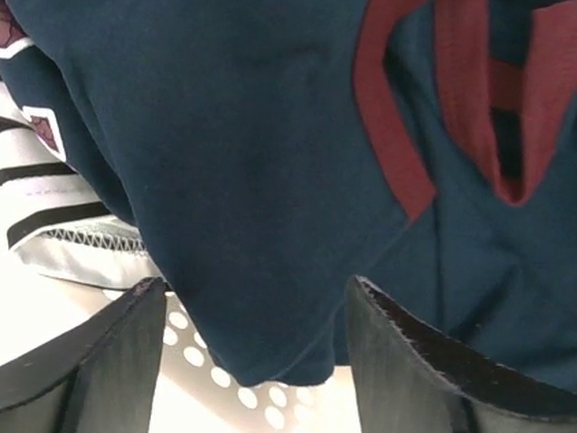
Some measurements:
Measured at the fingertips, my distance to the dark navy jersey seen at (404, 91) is 93 millimeters.
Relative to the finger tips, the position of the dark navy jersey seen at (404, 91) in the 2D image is higher.
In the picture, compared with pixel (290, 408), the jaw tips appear higher.
